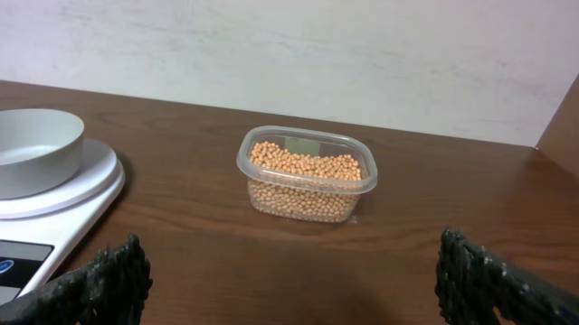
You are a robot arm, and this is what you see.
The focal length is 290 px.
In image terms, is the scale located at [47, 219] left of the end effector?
Yes
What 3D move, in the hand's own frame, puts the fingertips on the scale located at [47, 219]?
Left: 9.0 in, down: 3.7 in, forward: 6.1 in
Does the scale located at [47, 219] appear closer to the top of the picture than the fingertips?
Yes
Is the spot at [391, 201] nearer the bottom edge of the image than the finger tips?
No
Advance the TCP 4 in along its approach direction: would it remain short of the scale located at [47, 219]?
Yes
